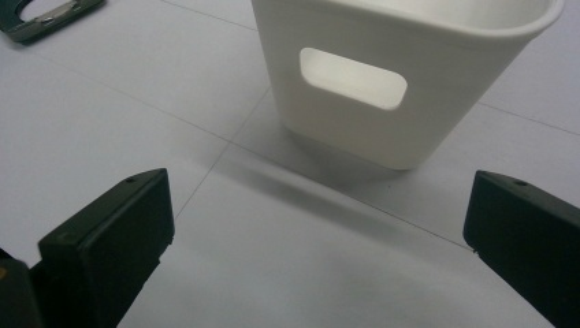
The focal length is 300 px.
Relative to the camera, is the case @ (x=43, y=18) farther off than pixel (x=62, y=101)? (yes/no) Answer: yes
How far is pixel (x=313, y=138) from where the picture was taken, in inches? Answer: It's 6.7 in away.
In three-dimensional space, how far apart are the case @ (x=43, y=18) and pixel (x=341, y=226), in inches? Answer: Around 10.9 in, point to point.
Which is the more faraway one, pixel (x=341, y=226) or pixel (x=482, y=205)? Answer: Pixel (x=341, y=226) is deeper.
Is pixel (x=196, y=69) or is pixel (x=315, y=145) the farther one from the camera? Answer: Pixel (x=196, y=69) is more distant.
